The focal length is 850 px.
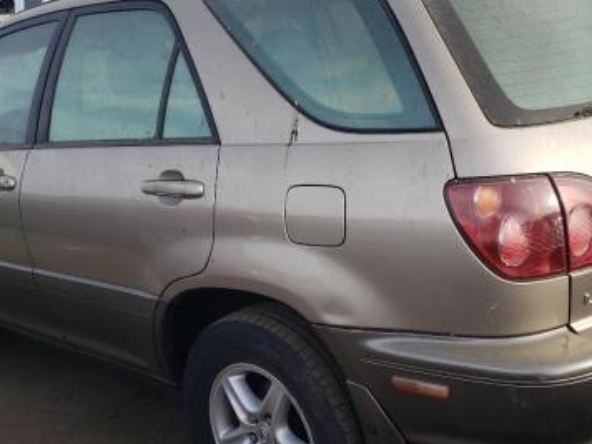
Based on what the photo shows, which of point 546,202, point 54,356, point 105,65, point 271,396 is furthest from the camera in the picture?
point 54,356

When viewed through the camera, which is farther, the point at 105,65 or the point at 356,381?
the point at 105,65

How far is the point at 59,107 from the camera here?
3.34 metres

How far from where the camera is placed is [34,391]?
419 cm

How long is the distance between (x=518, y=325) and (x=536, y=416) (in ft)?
0.74

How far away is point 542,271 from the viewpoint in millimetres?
2076

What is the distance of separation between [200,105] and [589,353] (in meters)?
1.40

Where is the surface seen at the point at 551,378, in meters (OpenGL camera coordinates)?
(0.61, -0.38, -2.02)

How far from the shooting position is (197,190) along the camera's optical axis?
2674 mm

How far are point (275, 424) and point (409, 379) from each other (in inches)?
23.2

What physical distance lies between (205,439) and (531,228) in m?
1.39

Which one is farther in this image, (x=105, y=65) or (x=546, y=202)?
(x=105, y=65)

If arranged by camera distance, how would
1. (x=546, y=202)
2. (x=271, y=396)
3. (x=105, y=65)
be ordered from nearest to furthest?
(x=546, y=202)
(x=271, y=396)
(x=105, y=65)

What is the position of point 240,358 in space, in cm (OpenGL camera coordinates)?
(-17, -42, -262)

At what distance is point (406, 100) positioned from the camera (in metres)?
2.25

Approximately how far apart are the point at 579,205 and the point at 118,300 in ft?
5.48

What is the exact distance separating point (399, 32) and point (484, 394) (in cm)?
98

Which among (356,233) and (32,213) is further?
(32,213)

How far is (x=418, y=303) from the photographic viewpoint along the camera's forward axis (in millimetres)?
2173

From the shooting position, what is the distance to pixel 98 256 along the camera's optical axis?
3.08m

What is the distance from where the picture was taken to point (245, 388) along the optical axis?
8.92ft

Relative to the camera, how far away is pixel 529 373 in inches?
79.8

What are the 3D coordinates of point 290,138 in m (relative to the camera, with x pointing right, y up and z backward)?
(-0.02, 0.24, -2.46)
